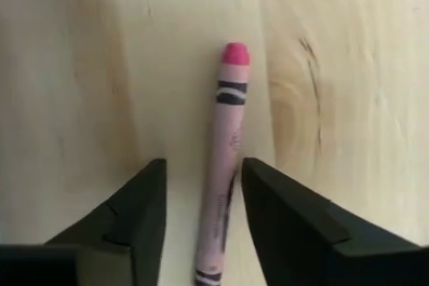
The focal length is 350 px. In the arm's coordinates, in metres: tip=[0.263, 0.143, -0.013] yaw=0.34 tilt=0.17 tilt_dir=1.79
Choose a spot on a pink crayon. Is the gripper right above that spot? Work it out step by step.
Pink crayon: at (218, 174)
Going straight down, the gripper lands at: (209, 170)
Error right in the picture: about 0.002 m
Error up in the picture: about 0.000 m
Picture right, in the arm's axes = (cos(yaw), sin(yaw)) = (cos(0.34), sin(0.34)) = (0.943, 0.333)
Picture up, in the arm's axes = (-sin(yaw), cos(yaw)) = (-0.333, 0.943)
Move = error right * picture right + error up * picture up = 0.002 * (0.943, 0.333) + 0.000 * (-0.333, 0.943) = (0.002, 0.001) m
Target = tip + move = (0.263, 0.143) + (0.002, 0.001) = (0.265, 0.144) m
Length of the move = sqrt(0.002^2 + 0.001^2) = 0.002 m
Lined up (within 0.02 m)? 0.002 < 0.02, so yes
